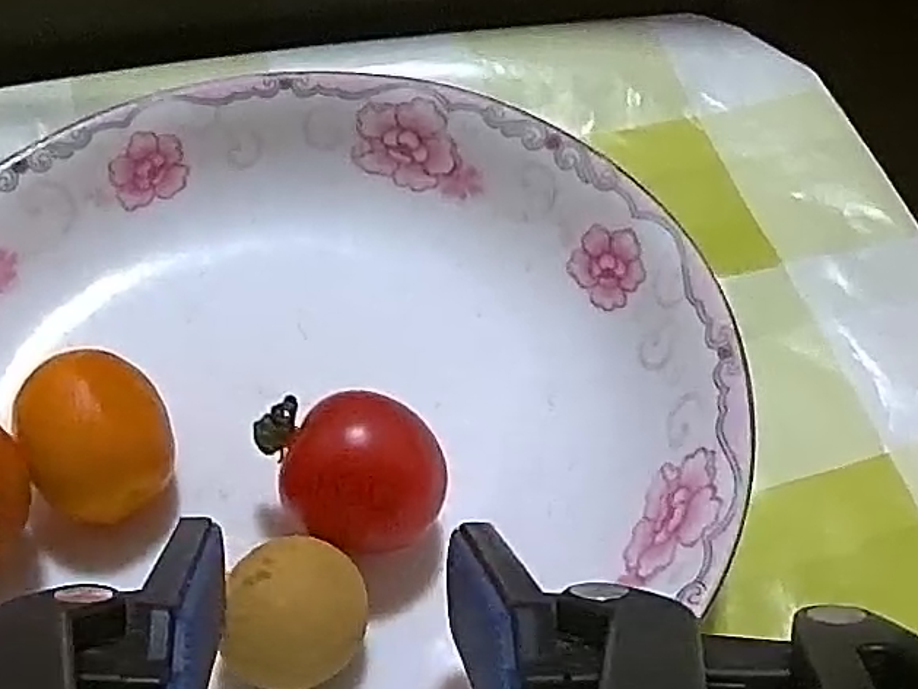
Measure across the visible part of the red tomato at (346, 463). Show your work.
Physical span ≈ 2.9 cm
Opposite edges: (294, 436), (440, 512)
Apparent span = √((440 − 294)² + (512 − 436)²) = 165 px
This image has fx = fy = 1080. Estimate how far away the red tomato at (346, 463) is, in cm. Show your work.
Distance from the camera = focal length × physical span / apparent span = 1080 × 2.9 / 165 = 19.0 cm
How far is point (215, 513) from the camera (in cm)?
21.1
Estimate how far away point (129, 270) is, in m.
0.253
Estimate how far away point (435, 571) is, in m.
0.196
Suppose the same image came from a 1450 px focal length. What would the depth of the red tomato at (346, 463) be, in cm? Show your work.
Distance from the camera = focal length × physical span / apparent span = 1450 × 2.9 / 165 = 25.5 cm
